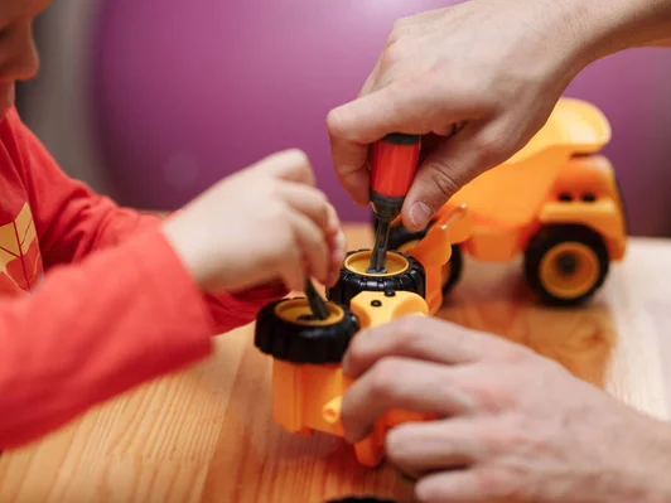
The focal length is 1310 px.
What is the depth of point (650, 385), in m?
0.552
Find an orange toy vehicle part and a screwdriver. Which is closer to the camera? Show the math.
Orange toy vehicle part: at (540, 209), depth ≈ 64.5 cm
Screwdriver: at (390, 187), depth ≈ 51.4 cm
Comparison: 51.4 < 64.5
Closer: screwdriver
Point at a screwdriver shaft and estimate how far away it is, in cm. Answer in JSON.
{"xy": [380, 248], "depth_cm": 51.7}
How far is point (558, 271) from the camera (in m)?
0.646
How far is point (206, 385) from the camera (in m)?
0.525
